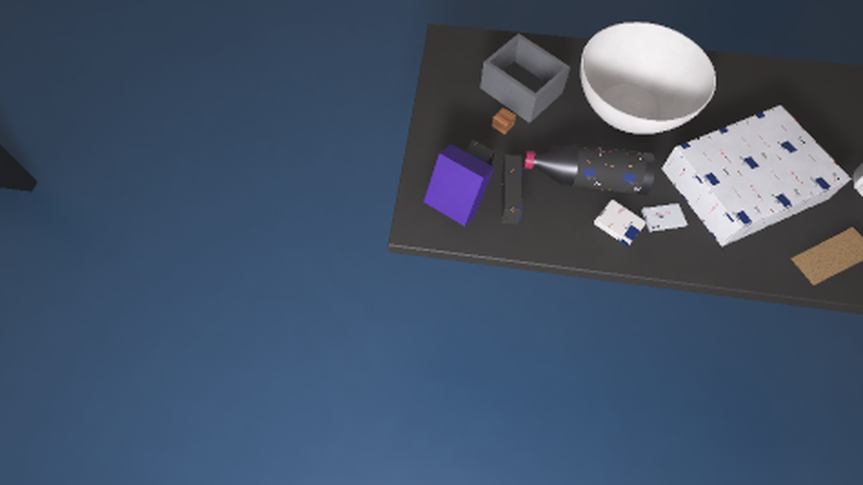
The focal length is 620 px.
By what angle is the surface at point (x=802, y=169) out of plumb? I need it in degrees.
about 90 deg
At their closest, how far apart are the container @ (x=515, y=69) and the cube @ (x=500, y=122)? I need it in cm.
about 2.3 cm
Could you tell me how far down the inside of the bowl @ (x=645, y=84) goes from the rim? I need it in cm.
about 10.2 cm
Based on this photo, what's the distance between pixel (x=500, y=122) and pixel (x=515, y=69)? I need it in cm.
about 14.7 cm
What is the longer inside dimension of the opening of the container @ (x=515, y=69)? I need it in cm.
about 10.5 cm
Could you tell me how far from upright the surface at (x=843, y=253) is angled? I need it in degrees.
about 80 deg
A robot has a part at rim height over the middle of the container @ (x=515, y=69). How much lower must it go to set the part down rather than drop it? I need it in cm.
about 6.5 cm
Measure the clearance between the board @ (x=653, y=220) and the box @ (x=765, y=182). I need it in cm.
about 2.1 cm
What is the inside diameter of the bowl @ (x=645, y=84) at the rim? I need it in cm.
about 21.7 cm
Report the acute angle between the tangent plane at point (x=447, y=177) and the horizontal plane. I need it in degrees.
about 65 deg
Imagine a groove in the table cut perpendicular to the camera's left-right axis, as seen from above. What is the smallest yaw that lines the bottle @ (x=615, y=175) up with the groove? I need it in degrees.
about 85 deg
